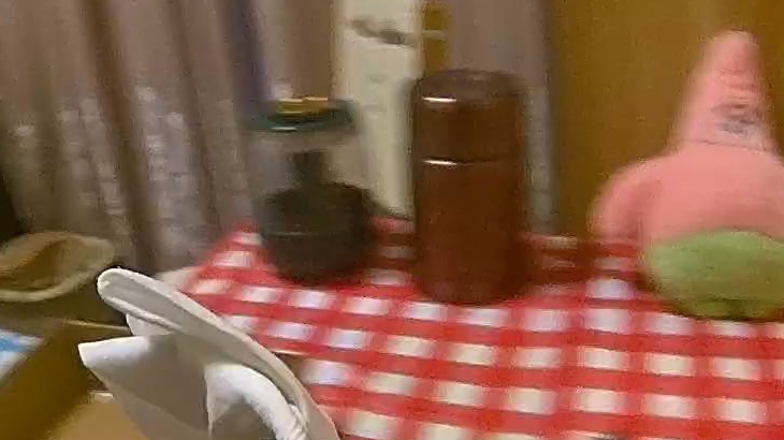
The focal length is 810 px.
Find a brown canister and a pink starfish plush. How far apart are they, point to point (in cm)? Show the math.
Brown canister: at (465, 116), depth ≈ 66.6 cm
Pink starfish plush: at (728, 222), depth ≈ 59.1 cm
Offset in the image plane ≈ 22.9 cm
Depth offset = 66.6 − 59.1 = 7.5 cm
Distance = √(offset in the image plane² + depth offset²) = √(22.9² + 7.5²) = 24.1 cm
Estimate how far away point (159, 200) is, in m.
2.16
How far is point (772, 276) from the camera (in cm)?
59.2
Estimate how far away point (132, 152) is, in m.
2.16
